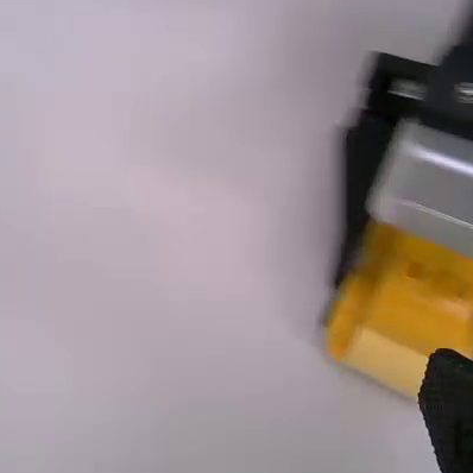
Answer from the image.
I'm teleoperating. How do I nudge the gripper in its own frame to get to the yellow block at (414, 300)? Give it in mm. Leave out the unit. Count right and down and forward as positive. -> [+87, +42, +81]
